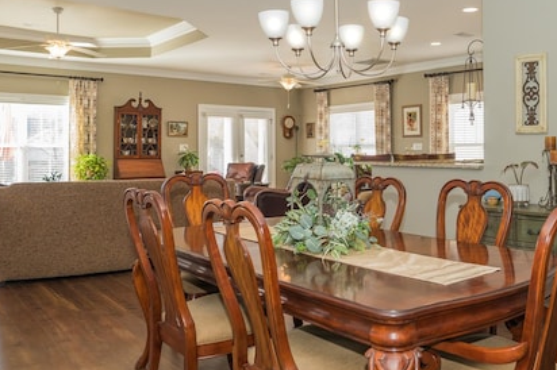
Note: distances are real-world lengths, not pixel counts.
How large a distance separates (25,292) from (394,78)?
280 inches

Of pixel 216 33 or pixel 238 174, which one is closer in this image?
pixel 216 33

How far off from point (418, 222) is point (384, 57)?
469 cm

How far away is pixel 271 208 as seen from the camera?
5.70 meters

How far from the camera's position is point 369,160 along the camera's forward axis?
5.93 meters

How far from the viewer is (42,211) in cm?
504

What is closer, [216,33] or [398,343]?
[398,343]

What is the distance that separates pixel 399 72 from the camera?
957 cm

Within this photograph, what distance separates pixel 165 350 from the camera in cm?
342

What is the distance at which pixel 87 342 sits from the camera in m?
3.55

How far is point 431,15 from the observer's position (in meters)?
5.91

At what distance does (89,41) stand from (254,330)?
806 centimetres

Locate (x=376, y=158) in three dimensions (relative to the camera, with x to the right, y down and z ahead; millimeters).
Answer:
(1092, -294, 5975)

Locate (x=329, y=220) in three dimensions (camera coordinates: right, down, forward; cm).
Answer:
(23, 16, 243)

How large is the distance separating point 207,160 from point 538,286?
32.3ft

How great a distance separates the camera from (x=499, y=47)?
4.12m

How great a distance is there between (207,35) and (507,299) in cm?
610

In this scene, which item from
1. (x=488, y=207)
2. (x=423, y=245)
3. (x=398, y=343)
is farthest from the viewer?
(x=488, y=207)

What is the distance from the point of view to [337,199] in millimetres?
2496

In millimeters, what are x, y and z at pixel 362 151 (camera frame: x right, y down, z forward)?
(1669, -654, 10594)

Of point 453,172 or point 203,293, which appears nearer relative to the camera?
point 203,293

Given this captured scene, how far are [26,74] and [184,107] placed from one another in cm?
281

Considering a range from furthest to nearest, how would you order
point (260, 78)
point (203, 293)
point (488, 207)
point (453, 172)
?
point (260, 78) → point (453, 172) → point (488, 207) → point (203, 293)
